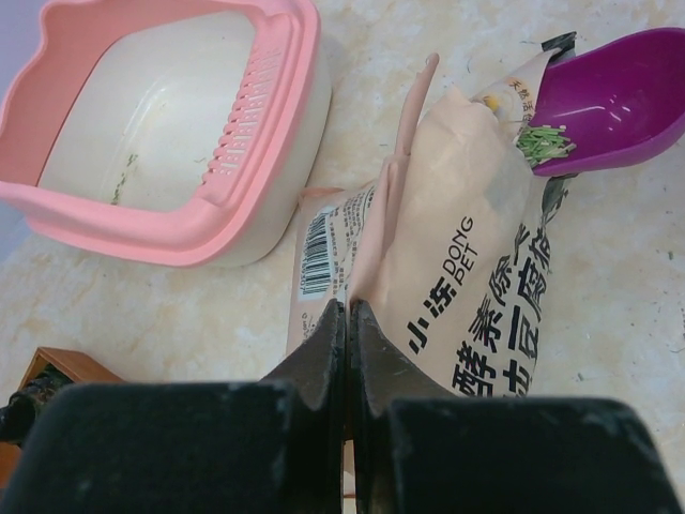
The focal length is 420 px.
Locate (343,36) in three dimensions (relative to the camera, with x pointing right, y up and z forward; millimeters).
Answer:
(-6, 245, 461)

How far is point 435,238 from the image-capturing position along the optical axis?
170 mm

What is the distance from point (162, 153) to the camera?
53.5 cm

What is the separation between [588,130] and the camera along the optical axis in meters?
0.223

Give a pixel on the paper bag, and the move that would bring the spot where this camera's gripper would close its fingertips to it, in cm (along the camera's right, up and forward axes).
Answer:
[471,268], offset (5.1, 1.5, 2.8)

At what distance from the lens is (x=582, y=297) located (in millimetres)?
275

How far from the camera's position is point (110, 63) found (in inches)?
20.66

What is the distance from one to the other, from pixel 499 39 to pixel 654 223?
20.9 centimetres

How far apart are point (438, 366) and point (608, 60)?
0.574 ft

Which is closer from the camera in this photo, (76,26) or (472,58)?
(472,58)

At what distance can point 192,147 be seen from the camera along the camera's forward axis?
511mm

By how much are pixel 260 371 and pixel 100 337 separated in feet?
0.774

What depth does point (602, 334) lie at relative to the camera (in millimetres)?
263

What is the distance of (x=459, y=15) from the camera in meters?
0.398

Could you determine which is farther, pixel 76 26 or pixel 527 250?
pixel 76 26

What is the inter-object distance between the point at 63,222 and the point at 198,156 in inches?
6.52

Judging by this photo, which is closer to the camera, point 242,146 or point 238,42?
point 242,146

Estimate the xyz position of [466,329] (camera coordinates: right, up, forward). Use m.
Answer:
(0.050, -0.030, 0.177)
